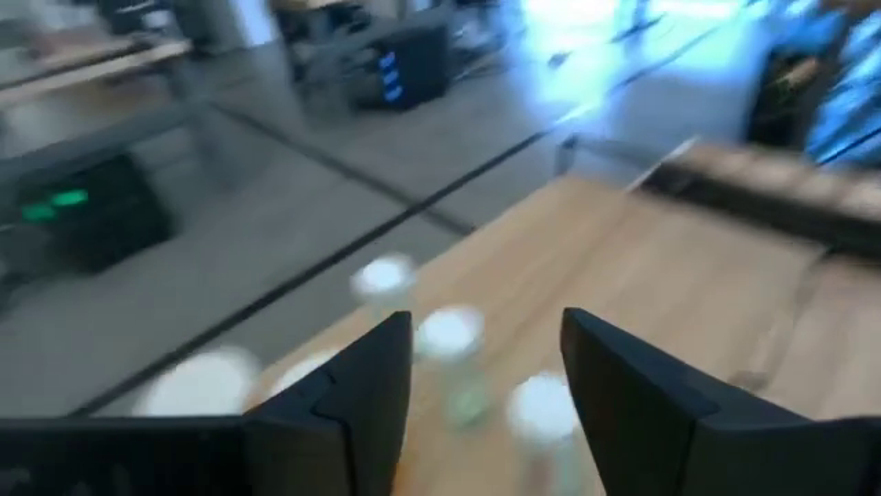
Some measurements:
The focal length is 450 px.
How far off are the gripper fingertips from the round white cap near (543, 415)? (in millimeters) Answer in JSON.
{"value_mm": 68}
